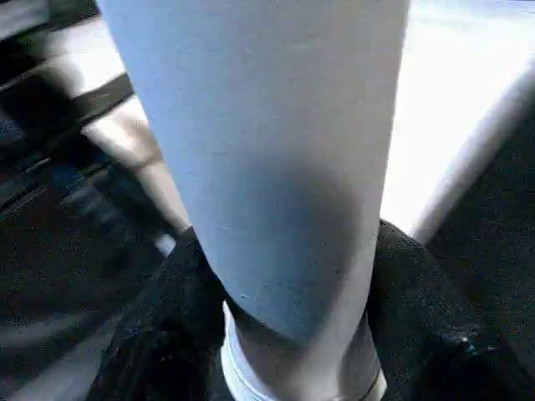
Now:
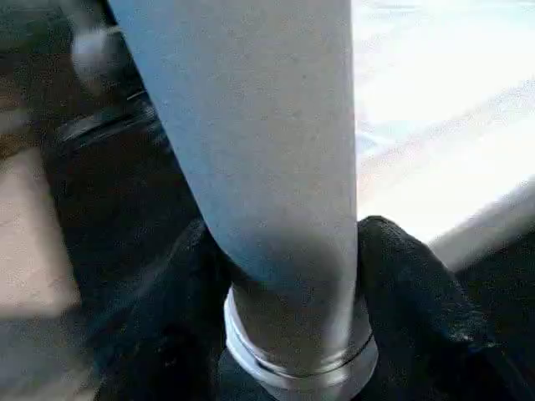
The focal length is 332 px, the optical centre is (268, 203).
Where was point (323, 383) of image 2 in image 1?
out of view
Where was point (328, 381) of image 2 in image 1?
out of view
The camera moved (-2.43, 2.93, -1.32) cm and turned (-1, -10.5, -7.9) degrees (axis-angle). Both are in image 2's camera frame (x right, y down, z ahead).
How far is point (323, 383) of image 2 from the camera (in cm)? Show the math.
In image 1: out of view, so can't triangulate
Estimated depth ≈ 10.4 cm
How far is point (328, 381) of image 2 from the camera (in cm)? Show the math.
In image 1: out of view, so can't triangulate
Estimated depth ≈ 10.3 cm
